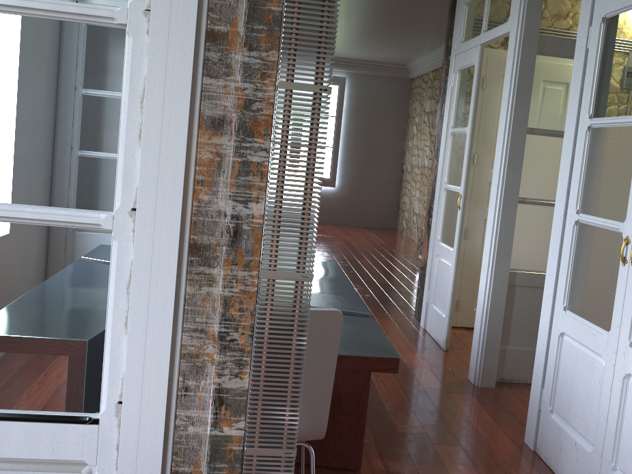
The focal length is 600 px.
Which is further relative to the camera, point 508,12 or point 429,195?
point 429,195

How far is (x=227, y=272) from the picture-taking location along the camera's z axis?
1.31 metres

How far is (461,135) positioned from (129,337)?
3547 mm

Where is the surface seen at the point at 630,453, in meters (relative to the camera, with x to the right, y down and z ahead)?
(1.18, 0.81, 2.30)

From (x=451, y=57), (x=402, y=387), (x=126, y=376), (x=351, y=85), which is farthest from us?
(x=351, y=85)

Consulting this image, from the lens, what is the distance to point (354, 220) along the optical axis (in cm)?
1120

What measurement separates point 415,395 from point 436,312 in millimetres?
1179

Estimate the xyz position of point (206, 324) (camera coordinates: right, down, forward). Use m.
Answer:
(-0.24, 0.19, 1.33)

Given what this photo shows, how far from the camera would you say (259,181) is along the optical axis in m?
1.29

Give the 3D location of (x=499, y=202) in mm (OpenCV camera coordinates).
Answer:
(1103, -210, 3623)

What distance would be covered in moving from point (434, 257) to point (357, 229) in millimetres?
5969

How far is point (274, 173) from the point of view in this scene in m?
1.26

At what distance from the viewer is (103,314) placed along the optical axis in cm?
134

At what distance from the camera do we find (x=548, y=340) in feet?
9.60

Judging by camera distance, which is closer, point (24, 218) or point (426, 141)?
point (24, 218)

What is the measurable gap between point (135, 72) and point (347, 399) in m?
1.80

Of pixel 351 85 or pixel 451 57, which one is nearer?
pixel 451 57

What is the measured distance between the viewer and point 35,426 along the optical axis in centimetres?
135

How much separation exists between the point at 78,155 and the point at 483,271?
9.66 feet

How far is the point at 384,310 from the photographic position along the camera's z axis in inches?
212

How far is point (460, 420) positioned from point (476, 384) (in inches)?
22.2

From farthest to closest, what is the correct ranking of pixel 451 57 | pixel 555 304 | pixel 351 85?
pixel 351 85, pixel 451 57, pixel 555 304

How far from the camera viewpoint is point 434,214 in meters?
4.85
